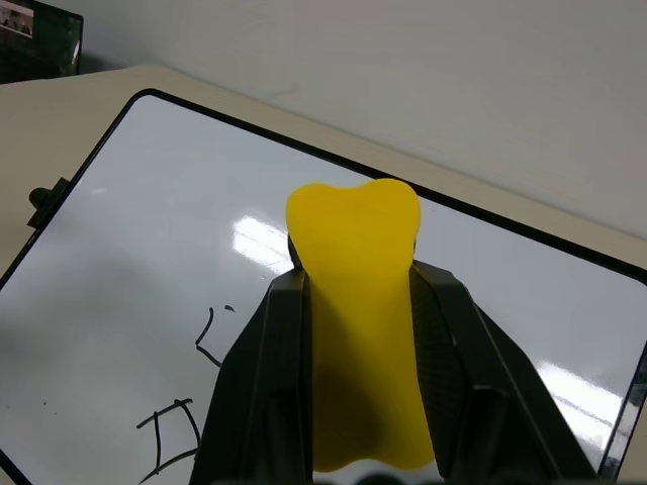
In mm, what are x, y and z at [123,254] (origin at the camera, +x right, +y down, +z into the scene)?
(-102, 6, 209)

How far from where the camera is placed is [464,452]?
0.221 ft

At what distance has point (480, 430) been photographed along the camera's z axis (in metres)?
0.064

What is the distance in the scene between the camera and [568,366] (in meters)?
0.149

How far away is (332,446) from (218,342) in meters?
0.107

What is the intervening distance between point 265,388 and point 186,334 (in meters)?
0.137

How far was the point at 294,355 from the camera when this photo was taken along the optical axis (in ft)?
0.214

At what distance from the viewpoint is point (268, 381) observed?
0.205 ft

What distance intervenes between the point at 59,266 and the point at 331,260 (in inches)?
7.37

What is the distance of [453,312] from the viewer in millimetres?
73

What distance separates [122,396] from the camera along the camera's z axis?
7.19 inches

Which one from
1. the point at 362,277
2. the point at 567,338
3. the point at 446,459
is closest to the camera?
the point at 446,459

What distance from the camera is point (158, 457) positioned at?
170 millimetres

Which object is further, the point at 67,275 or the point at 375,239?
the point at 67,275

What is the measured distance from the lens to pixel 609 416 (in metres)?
0.141

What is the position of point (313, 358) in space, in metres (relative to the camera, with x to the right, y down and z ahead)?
(-0.001, 0.027, 0.092)

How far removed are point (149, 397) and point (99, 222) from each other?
0.331 ft

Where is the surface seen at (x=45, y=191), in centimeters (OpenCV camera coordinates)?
(-16.3, -3.0, 23.6)

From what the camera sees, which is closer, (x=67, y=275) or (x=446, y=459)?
(x=446, y=459)

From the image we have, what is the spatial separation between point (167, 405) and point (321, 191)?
132mm

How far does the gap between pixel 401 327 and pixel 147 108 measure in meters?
0.219

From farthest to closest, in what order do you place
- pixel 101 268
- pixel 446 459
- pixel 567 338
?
pixel 101 268, pixel 567 338, pixel 446 459

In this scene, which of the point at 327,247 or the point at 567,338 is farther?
the point at 567,338
